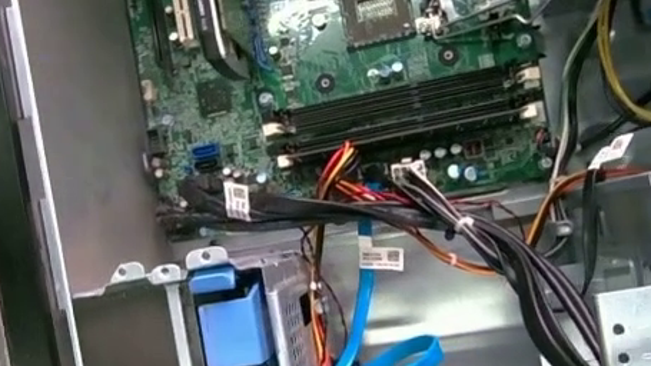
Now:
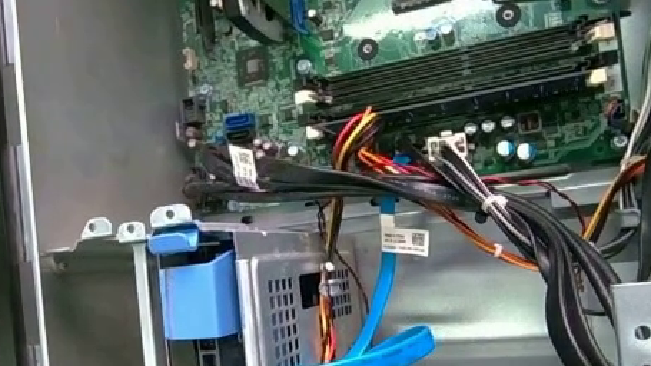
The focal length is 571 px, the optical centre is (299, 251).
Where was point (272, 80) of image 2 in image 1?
[235, 111]
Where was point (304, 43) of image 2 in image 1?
[264, 77]
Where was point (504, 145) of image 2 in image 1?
[453, 168]
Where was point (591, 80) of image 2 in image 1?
[525, 115]
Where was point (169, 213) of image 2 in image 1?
[205, 255]
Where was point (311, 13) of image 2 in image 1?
[272, 50]
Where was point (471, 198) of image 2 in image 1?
[442, 219]
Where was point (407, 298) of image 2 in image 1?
[372, 305]
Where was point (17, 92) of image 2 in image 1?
[37, 145]
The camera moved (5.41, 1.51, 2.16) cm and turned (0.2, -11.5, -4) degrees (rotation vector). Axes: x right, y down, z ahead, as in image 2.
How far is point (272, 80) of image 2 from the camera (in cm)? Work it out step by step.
In image 1: (235, 111)
Lens distortion: small
Corrected for the turn = (235, 111) rotated by (-0.2, 11.5, 4) degrees = (360, 113)
Parallax in x = 360 - 272 = 88 px
Pixels from centre = 360 - 299 = 61 px
Depth = (focal length * move right - pixels from centre * move ahead) / parallax = (571 * 5.41 - 61 * 2.16) / 88 = (3089.11 - 131.76) / 88 = 2957.35 / 88 = 33.6 cm
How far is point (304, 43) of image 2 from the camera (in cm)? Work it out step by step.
In image 1: (264, 77)
Lens distortion: small
Corrected for the turn = (264, 77) rotated by (-0.2, 11.5, 4) degrees = (391, 79)
Parallax in x = 391 - 304 = 87 px
Pixels from centre = 391 - 299 = 92 px
Depth = (focal length * move right - pixels from centre * move ahead) / parallax = (571 * 5.41 - 92 * 2.16) / 87 = (3089.11 - 198.72) / 87 = 2890.39 / 87 = 33.2 cm
